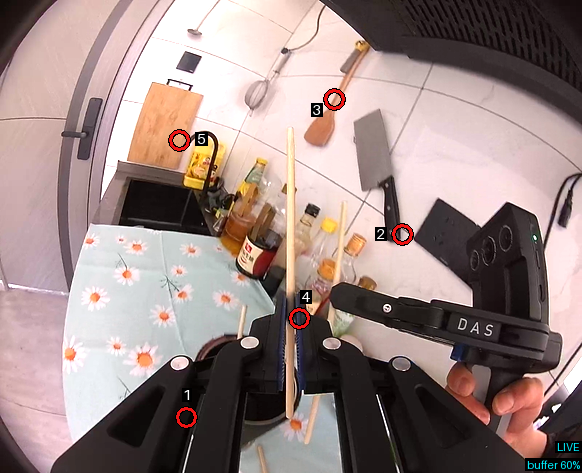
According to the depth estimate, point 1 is 5 cm from the camera.
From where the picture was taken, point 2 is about 38 cm away.
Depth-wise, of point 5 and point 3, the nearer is point 3.
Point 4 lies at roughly 10 cm from the camera.
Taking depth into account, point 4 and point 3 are 61 cm apart.
